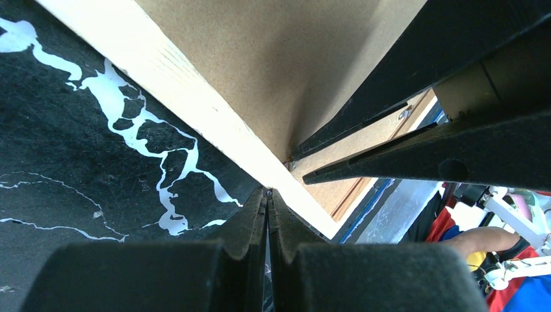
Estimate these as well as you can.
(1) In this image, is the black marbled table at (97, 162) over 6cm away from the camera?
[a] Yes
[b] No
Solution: a
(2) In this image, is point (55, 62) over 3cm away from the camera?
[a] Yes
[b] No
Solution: a
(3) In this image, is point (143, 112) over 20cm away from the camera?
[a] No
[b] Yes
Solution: a
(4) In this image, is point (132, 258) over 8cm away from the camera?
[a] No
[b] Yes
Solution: a
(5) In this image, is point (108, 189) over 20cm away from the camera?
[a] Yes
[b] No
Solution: b
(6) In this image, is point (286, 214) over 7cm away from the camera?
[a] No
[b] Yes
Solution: b
